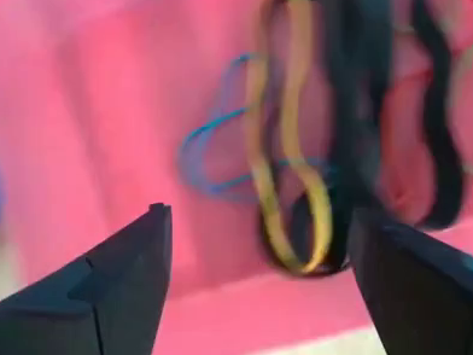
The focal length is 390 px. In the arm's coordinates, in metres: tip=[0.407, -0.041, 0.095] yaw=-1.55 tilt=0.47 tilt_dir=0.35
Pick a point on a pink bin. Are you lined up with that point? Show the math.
Pink bin: pixel (106, 16)
Spot straight below the gripper: (277, 204)
Gap right in the image ≈ -0.096 m
Gap up in the image ≈ 0.104 m
Image right, in the arm's axes = (cos(yaw), sin(yaw)) = (cos(-1.55), sin(-1.55)) = (0.021, -1.000)
Image up, in the arm's axes = (-sin(yaw), cos(yaw)) = (1.000, 0.021)
Move = gap right × image right + gap up × image up = -0.096 × (0.021, -1.000) + 0.104 × (1.000, 0.021) = (0.102, 0.098) m
Target = tip + move = (0.407, -0.041) + (0.102, 0.098) = (0.509, 0.057) m
Length of the move = √(0.102² + 0.098²) = 0.141 m
Lined up (within 0.02 m)? 0.141 ≥ 0.02, so no
